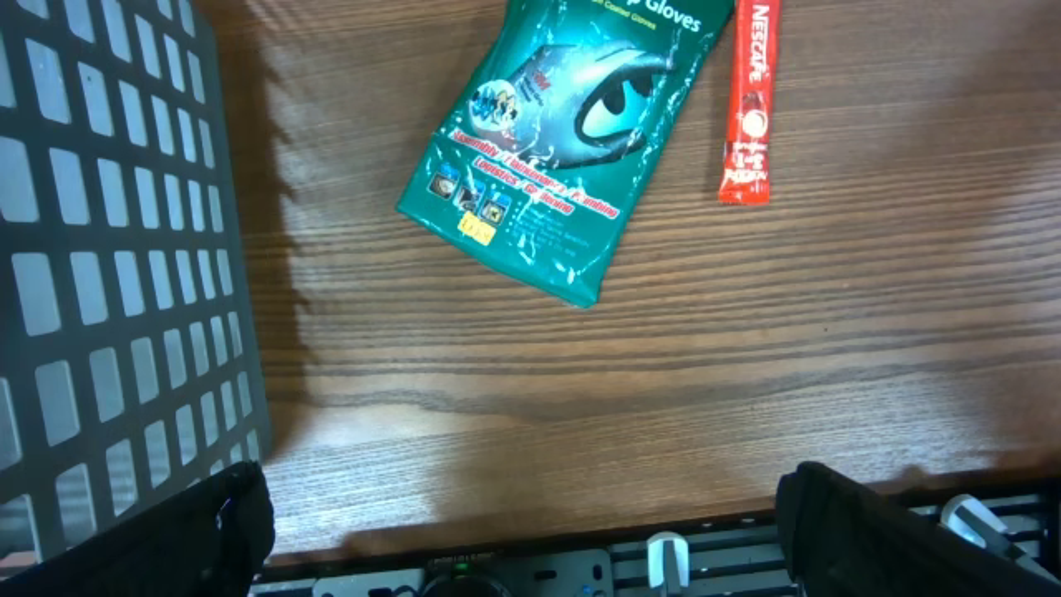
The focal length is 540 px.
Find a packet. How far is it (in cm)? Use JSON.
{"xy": [532, 174], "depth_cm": 33.5}
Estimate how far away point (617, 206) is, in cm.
34.1
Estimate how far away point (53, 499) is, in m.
0.165
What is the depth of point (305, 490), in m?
0.372
